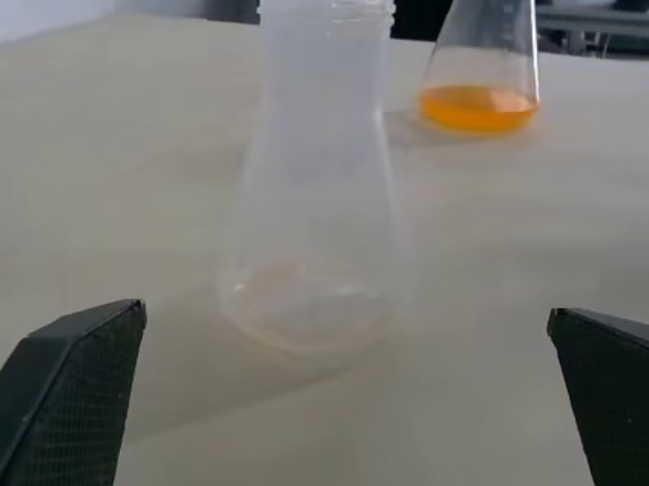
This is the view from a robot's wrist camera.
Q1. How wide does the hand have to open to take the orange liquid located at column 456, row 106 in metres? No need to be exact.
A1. 0.03 m

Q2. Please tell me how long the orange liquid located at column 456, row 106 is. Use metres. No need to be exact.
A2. 0.09 m

